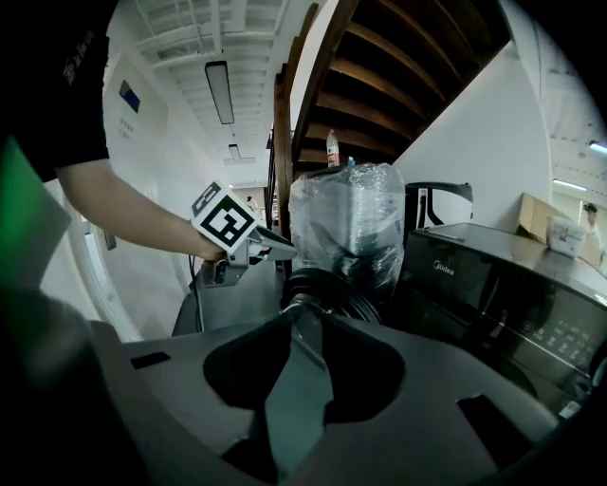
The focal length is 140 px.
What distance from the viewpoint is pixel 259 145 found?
135.33 inches

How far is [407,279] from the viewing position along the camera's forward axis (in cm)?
30.3

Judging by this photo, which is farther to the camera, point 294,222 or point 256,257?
point 294,222

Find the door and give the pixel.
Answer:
(442, 292)

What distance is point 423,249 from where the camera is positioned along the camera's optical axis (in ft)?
0.855

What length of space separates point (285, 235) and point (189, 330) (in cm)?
124.8

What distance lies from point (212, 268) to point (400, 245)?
2.909ft

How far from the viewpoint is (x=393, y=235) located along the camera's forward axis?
675 millimetres

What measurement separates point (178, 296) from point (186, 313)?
0.204 metres

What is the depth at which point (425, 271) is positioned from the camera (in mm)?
256

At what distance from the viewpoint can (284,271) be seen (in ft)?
5.685

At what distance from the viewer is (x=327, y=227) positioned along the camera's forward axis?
0.672 metres

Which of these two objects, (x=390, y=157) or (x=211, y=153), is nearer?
(x=390, y=157)

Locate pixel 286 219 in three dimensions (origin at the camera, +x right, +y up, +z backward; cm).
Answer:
(-19.5, 24.8, -142.3)

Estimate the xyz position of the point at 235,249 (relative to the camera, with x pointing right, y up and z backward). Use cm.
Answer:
(-9.7, -0.7, -18.5)

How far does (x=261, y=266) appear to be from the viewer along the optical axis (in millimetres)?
2129

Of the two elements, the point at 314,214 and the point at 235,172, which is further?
the point at 235,172

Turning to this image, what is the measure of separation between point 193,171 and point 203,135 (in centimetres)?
111.6
